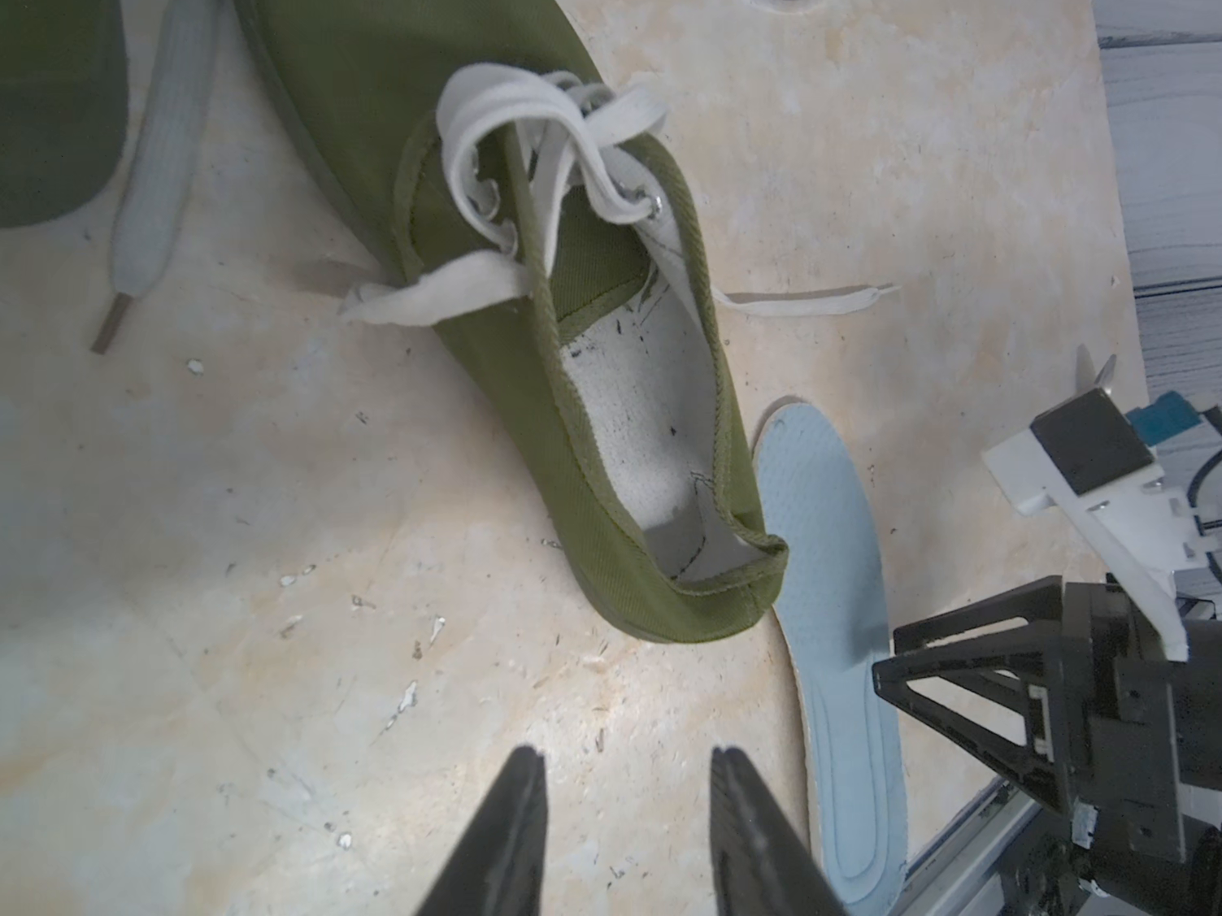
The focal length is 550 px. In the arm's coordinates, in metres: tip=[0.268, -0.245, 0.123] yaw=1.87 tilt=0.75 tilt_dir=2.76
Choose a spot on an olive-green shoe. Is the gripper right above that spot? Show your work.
Olive-green shoe: pixel (498, 175)
Spot straight below the gripper: (451, 637)
Gap right in the picture ≈ -0.009 m (measured in the arm's xy plane; from this camera angle, the point appears right of the landing spot)
Gap up in the picture ≈ 0.116 m
Picture right, in the arm's axes = (cos(yaw), sin(yaw)) = (cos(1.87), sin(1.87)) = (-0.295, 0.956)
Picture up, in the arm's axes = (-sin(yaw), cos(yaw)) = (-0.956, -0.295)
Move = gap right × picture right + gap up × picture up = -0.009 × (-0.295, 0.956) + 0.116 × (-0.956, -0.295) = (-0.108, -0.043) m
New position = tip + move = (0.268, -0.245) + (-0.108, -0.043) = (0.160, -0.288) m
Distance to move = √((-0.108)² + (-0.043)²) = 0.116 m
Lined up (within 0.02 m)? 0.116 ≥ 0.02, so no
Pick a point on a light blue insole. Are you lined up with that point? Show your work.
Light blue insole: pixel (807, 474)
Spot straight below the gripper: (451, 637)
Gap right in the picture ≈ 0.173 m
Gap up in the picture ≈ 0.055 m
Picture right, in the arm's axes = (cos(yaw), sin(yaw)) = (cos(1.87), sin(1.87)) = (-0.295, 0.956)
Picture up, in the arm's axes = (-sin(yaw), cos(yaw)) = (-0.956, -0.295)
Move = gap right × picture right + gap up × picture up = 0.173 × (-0.295, 0.956) + 0.055 × (-0.956, -0.295) = (-0.104, 0.149) m
New position = tip + move = (0.268, -0.245) + (-0.104, 0.149) = (0.164, -0.096) m
Distance to move = √((-0.104)² + 0.149²) = 0.182 m
Lined up (within 0.02 m)? 0.182 ≥ 0.02, so no
